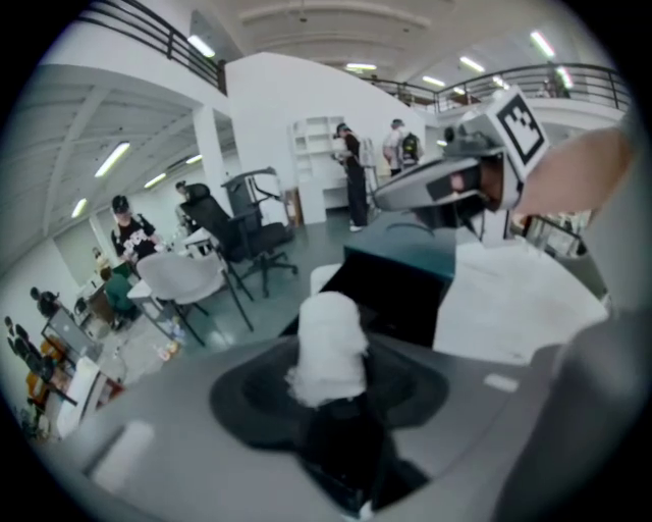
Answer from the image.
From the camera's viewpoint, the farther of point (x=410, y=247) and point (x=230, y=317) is point (x=230, y=317).
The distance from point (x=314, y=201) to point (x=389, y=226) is 252.4 centimetres.
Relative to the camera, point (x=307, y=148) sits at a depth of 239.1 centimetres.
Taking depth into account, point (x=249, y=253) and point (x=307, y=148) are 237.3 centimetres apart.
